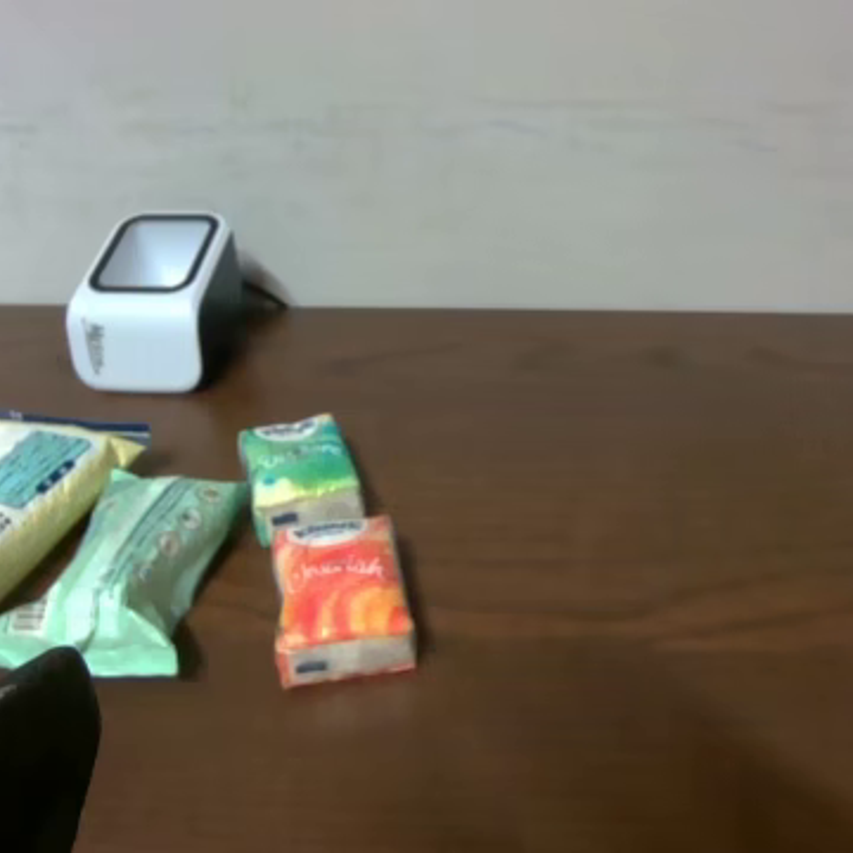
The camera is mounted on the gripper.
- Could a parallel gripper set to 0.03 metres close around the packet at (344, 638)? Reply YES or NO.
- NO
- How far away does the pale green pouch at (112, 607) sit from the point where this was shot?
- 0.291 metres
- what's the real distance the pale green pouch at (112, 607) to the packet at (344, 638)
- 0.090 metres
